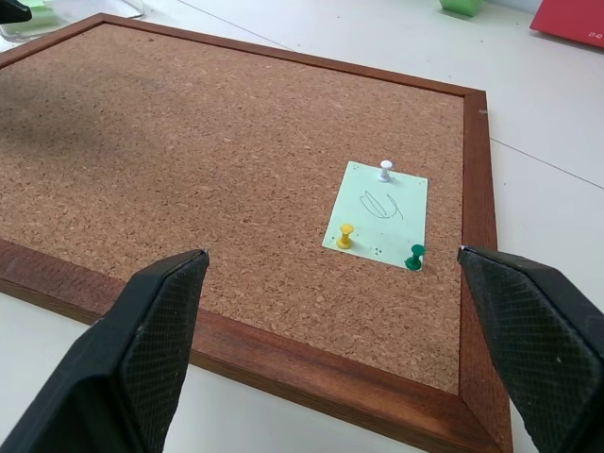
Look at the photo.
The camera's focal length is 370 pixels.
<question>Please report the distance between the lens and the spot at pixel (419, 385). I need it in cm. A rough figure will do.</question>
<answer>14</answer>
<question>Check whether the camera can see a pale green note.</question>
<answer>yes</answer>
